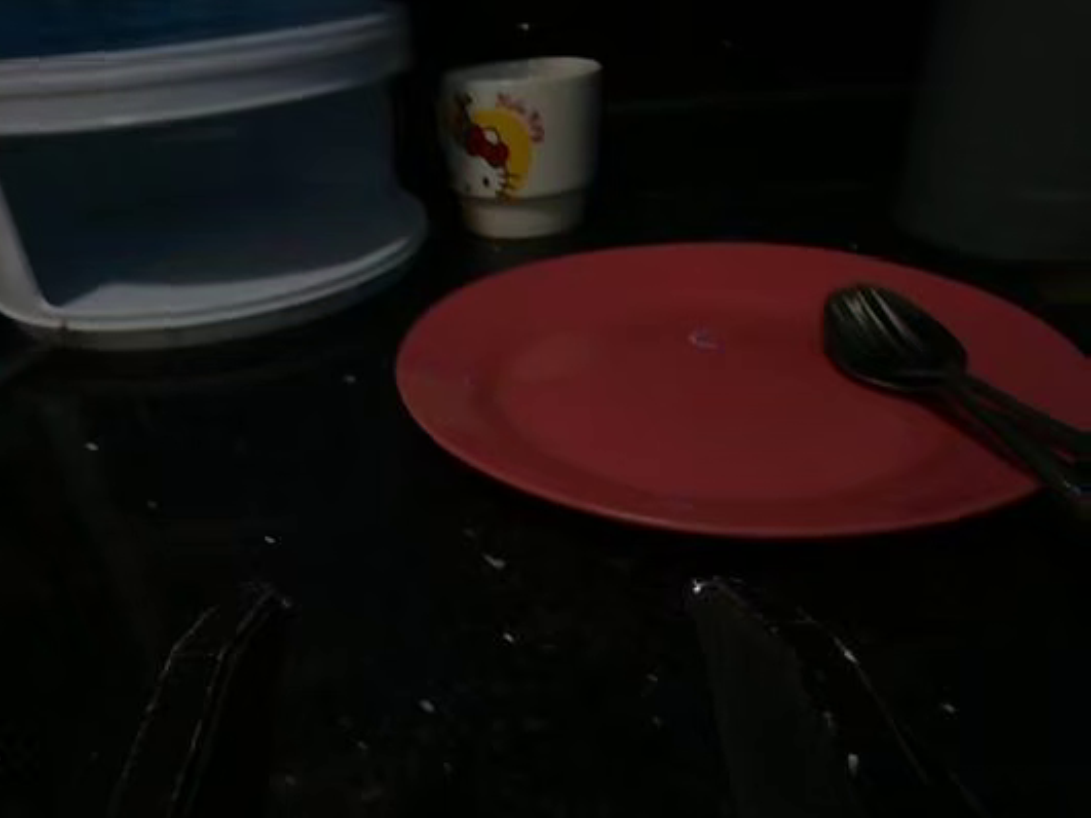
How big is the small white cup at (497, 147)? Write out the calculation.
Real size ≈ 8.0 cm
Edge pixels: (444, 147), (594, 147)
Size in the image = 594 - 444 = 150 px
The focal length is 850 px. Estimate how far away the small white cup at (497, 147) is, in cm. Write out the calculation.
Depth = focal length · real size / size in the image = 850 · 8.0 / 150 = 45.3 cm
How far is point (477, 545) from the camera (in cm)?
24.2
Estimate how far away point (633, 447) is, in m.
0.27
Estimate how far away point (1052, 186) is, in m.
0.36
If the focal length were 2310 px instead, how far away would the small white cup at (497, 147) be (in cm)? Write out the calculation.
Depth = focal length · real size / size in the image = 2310 · 8.0 / 150 = 123.2 cm
